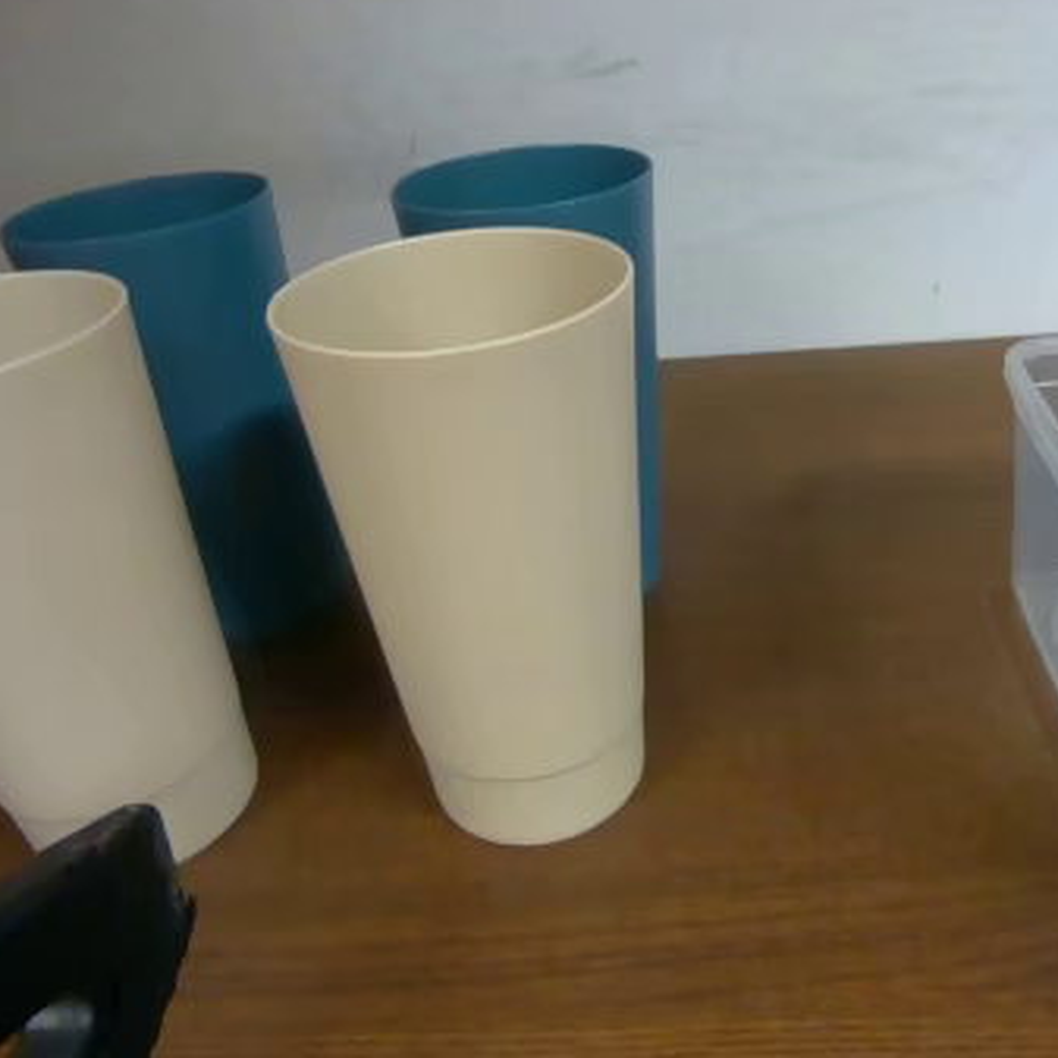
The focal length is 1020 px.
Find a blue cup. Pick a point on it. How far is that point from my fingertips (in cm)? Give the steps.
Where the fingertips would meet: at (669, 856), depth: about 9.5 cm
Blue cup: at (177, 230), depth: about 32.4 cm
Ahead = object depth - fingertip depth = 32.4 - 9.5 = 22.9 cm
Right of the fingertips: about -16.0 cm
Down from the fingertips: about -11.8 cm
Total distance = sqrt(ahead^2 + right^2 + down^2) = sqrt(22.9^2 + (-16.0)^2 + (-11.8)^2) = 30.3 cm
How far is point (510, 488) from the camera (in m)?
0.235
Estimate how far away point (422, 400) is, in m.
0.218
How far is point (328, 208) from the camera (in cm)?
58.6
